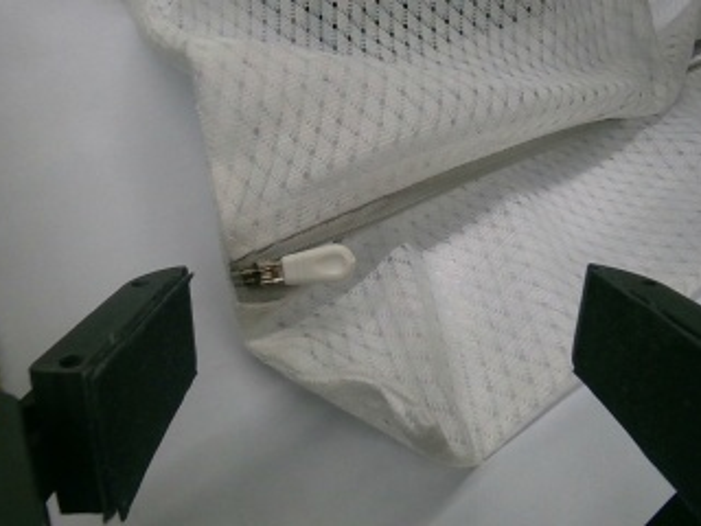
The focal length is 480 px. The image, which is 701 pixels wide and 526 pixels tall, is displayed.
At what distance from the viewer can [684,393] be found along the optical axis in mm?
69

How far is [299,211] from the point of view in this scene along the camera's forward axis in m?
0.13

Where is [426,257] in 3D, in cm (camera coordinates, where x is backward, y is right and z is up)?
(-16.4, 2.6, 0.2)

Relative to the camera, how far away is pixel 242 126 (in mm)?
120

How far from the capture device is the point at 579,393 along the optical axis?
142 millimetres

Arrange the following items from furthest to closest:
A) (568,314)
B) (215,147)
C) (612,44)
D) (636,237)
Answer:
(612,44) → (636,237) → (568,314) → (215,147)

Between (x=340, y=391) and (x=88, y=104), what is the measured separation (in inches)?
7.26

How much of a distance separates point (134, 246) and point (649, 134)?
21.4cm

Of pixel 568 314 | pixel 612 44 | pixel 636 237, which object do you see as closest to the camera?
pixel 568 314

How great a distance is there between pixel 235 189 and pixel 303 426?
67 millimetres

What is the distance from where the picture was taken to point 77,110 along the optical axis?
20.6 cm

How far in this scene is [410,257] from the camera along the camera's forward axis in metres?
0.16

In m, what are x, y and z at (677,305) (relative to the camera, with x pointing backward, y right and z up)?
(-0.076, 0.051, -0.007)

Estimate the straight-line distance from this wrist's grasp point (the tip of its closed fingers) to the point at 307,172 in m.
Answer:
0.04

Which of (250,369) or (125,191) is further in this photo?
(125,191)

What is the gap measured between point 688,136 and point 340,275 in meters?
0.18

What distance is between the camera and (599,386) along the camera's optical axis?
8.7 centimetres

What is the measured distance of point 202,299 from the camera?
0.15m

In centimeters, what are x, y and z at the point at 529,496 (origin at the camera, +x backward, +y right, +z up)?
(-12.5, 4.6, -6.1)

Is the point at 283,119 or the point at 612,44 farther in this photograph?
the point at 612,44

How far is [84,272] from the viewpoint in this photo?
0.516 ft

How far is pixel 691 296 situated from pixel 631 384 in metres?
0.11

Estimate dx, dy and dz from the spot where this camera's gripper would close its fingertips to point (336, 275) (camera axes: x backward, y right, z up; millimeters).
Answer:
(-15, -9, 4)

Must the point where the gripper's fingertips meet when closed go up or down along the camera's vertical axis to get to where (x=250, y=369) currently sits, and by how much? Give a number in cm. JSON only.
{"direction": "down", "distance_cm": 2.4}

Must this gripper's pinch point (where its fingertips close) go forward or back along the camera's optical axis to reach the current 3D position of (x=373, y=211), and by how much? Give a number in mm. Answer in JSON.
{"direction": "forward", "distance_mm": 44}

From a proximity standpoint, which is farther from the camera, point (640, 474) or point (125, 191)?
point (125, 191)
